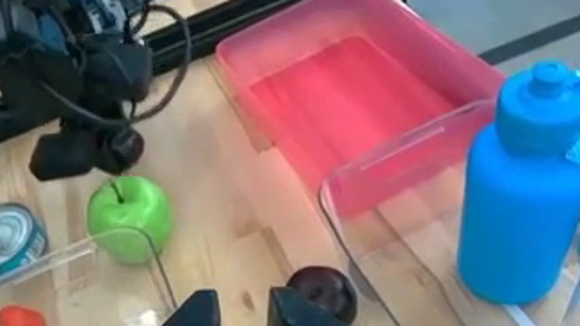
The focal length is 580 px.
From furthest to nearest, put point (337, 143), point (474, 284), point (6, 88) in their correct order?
point (337, 143) → point (474, 284) → point (6, 88)

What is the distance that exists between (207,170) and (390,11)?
0.260 meters

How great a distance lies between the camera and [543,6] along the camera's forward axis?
7.085 feet

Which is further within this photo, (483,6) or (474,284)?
(483,6)

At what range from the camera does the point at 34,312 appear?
1.644ft

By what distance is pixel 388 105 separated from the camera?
0.641m

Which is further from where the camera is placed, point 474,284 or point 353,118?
point 353,118

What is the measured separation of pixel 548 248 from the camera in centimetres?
41.4

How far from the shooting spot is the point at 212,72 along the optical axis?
0.743m

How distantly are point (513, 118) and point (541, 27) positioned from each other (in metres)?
1.895

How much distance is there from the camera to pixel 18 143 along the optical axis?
2.327 feet

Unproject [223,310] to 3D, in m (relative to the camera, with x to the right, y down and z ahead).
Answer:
(-0.059, 0.129, 0.496)

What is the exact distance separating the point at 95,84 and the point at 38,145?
7.9cm

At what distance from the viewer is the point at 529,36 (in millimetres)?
2063

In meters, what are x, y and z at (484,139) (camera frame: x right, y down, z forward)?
(0.122, -0.013, 0.397)

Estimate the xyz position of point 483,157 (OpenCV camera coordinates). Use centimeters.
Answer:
(11.9, -0.2, 39.0)

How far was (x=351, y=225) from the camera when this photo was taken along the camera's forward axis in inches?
21.33

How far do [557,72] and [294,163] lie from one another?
283 millimetres

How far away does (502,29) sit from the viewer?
2.111m

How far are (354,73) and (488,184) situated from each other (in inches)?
12.80

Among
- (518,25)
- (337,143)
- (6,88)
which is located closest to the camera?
(6,88)

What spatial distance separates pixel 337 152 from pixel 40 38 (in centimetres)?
31.0

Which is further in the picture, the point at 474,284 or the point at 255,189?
the point at 255,189
